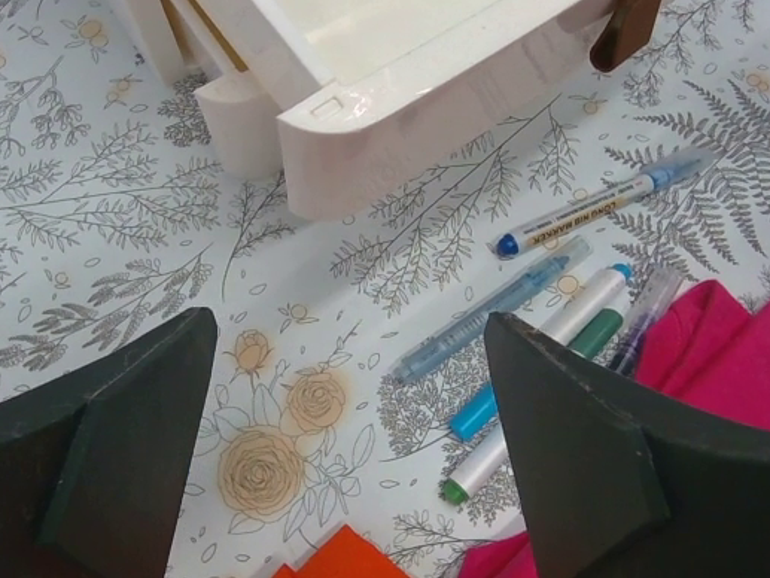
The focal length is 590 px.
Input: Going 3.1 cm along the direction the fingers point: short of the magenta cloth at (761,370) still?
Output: yep
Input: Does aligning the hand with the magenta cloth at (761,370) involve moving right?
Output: yep
